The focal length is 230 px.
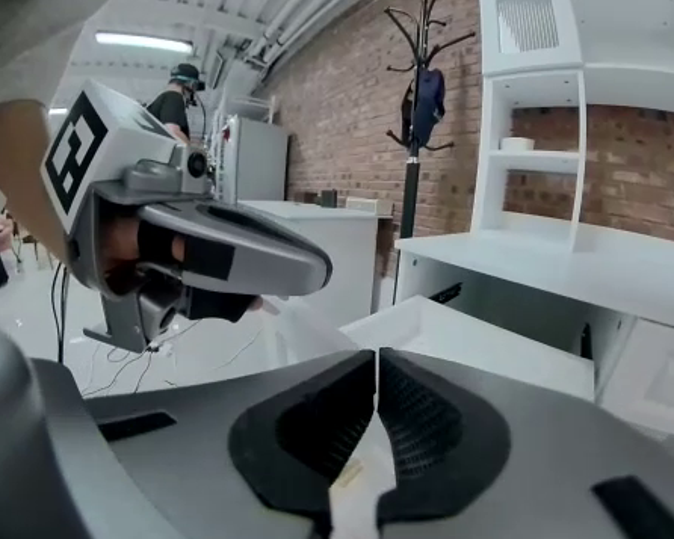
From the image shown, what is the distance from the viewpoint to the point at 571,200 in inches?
21.19

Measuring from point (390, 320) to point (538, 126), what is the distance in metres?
0.924

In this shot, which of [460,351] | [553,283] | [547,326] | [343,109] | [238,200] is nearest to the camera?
[553,283]

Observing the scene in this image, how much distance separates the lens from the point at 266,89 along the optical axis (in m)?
2.762

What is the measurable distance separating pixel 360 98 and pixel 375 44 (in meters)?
0.416

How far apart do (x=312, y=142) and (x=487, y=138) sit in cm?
172.2

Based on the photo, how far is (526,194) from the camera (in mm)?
673

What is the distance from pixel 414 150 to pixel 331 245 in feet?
1.904

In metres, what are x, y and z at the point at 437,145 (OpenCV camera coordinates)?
(0.489, -0.613, 0.957)

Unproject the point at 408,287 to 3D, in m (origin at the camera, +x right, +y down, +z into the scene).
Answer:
(0.154, 0.042, 0.483)

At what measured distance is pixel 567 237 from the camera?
0.524 meters

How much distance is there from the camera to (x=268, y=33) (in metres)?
1.644

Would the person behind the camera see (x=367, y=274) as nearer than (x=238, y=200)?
Yes

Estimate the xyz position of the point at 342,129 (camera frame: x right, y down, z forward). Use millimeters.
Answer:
(13, -1050, 1530)

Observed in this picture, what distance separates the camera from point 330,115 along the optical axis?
5.334 ft

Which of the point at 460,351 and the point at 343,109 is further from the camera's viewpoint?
the point at 343,109

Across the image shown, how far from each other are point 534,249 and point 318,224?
82.9 centimetres

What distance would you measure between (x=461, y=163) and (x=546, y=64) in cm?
57.9

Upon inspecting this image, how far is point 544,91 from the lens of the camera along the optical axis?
0.395 m

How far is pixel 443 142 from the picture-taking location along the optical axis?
0.924 meters

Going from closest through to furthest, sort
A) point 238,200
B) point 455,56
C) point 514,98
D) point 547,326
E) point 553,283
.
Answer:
point 553,283, point 514,98, point 547,326, point 455,56, point 238,200

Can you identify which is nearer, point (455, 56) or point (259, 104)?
point (455, 56)

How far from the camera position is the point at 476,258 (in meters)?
0.336
